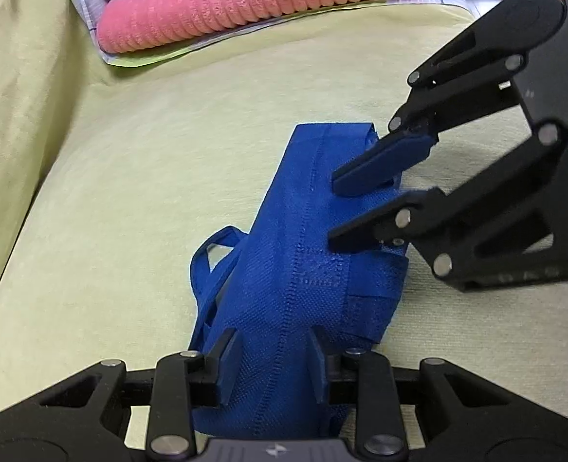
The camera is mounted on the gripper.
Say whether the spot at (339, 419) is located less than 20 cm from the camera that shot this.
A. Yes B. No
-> A.
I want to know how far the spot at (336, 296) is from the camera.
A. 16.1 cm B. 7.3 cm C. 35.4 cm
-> A.
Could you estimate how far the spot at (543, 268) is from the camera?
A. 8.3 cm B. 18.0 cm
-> A.
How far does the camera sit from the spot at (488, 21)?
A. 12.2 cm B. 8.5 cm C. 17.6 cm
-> A.
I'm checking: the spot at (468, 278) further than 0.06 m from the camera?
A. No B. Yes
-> B.
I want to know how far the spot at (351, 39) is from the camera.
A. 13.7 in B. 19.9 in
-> A.
